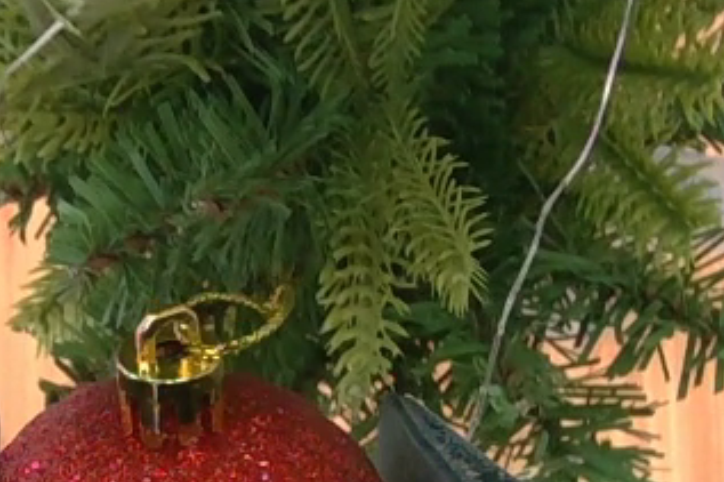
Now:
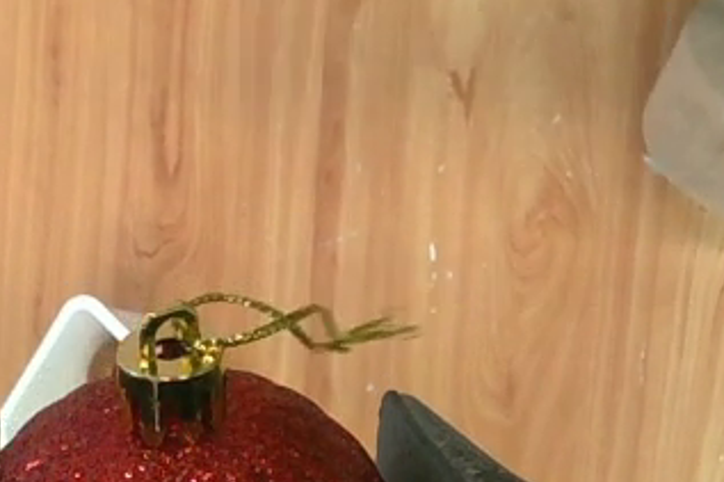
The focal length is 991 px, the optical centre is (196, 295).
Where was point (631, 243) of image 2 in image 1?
hidden
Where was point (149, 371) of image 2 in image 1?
moved
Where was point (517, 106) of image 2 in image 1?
hidden
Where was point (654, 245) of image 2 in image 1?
hidden
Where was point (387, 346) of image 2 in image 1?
hidden
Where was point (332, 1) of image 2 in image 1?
hidden
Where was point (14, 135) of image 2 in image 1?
out of view
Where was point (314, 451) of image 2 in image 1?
on the gripper
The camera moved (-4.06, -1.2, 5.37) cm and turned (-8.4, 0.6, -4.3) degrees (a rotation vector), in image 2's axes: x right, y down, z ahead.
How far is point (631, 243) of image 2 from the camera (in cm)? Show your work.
In image 1: hidden, so can't triangulate
Estimated depth: about 41.2 cm
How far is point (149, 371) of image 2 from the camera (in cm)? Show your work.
In image 1: it moved, so can't triangulate
Estimated depth: about 10.2 cm
